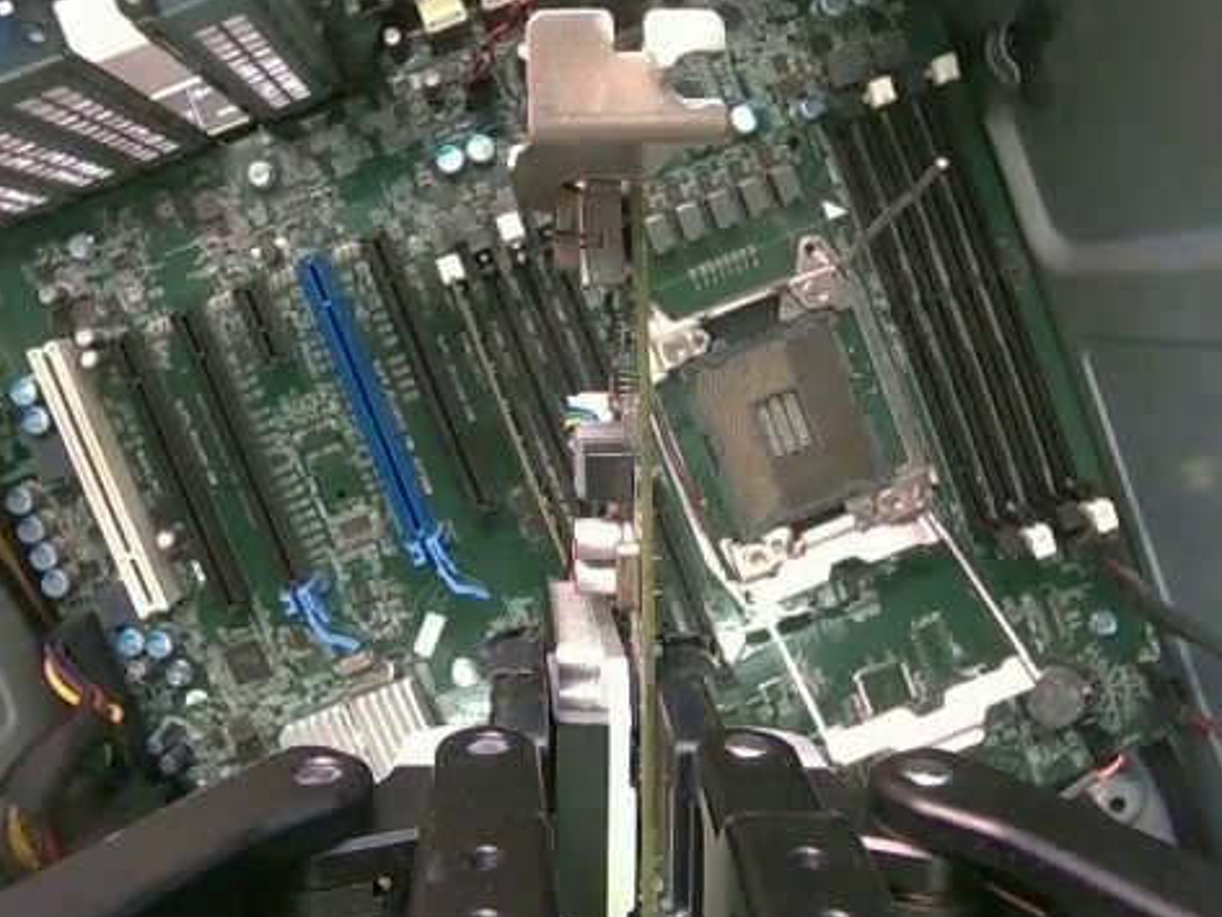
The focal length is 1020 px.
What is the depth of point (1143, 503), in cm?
31.0
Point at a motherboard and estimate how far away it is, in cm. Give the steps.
Pixel: (299, 363)
Edges: (96, 613), (1029, 268)
Apparent span = √((1029 - 96)² + (613 - 268)²) = 995 px
Real span ≈ 30.7 cm
Depth = focal length · real span / apparent span = 1020 · 30.7 / 995 = 31.5 cm
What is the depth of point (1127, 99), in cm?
25.3
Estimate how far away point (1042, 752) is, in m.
0.325
